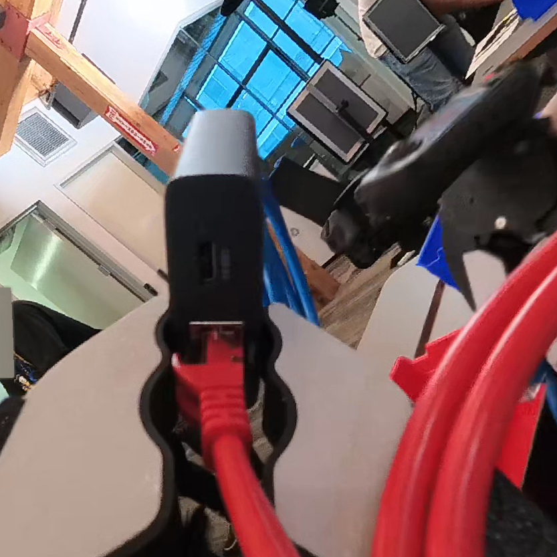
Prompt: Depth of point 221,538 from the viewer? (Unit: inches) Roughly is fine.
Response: Close to 90 in.

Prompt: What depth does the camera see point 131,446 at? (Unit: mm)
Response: Its depth is about 80 mm.

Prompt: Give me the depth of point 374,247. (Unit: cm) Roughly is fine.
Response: Somewhere near 264 cm.

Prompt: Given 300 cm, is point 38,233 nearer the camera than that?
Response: No.

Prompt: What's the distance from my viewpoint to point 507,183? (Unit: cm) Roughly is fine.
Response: 33 cm or so.

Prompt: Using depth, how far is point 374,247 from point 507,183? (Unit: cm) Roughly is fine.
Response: About 233 cm apart.

